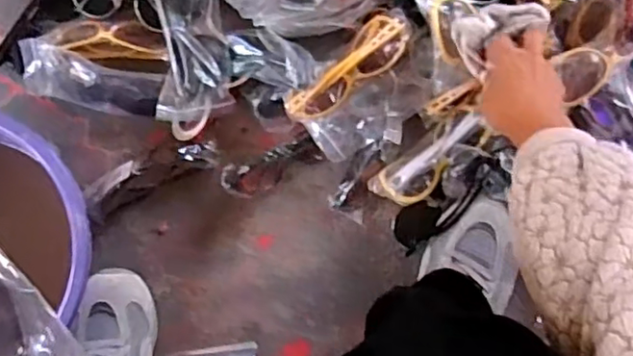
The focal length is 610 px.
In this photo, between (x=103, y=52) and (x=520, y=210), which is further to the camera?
(x=103, y=52)

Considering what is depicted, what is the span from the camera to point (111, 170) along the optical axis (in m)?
0.705

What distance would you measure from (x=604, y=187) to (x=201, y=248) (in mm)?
466

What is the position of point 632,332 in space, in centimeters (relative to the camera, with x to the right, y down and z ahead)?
(13.7, 6.7, 26.4)

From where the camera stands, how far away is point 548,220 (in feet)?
1.187

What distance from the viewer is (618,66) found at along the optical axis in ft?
2.097

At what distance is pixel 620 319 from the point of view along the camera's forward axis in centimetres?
26.8

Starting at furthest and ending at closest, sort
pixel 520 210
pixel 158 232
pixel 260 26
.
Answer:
pixel 158 232 → pixel 260 26 → pixel 520 210

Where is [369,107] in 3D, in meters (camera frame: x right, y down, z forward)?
(0.057, -0.075, 0.650)

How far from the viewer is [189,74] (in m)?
0.661

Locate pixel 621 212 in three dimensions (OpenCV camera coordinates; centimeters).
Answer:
(16.5, 1.8, 33.0)

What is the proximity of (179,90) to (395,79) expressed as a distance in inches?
9.28

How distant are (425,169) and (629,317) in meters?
0.381

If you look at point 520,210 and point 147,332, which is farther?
point 147,332

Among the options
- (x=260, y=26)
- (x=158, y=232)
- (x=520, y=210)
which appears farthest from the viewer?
(x=158, y=232)

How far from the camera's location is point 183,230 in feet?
2.295

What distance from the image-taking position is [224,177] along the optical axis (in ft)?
2.125

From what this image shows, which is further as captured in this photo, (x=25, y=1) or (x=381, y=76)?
(x=25, y=1)

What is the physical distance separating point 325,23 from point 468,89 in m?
0.166

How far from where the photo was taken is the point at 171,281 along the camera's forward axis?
0.688m

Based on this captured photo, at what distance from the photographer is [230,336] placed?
2.231 ft

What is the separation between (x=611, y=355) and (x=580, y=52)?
437mm

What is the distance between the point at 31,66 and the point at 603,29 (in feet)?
2.053
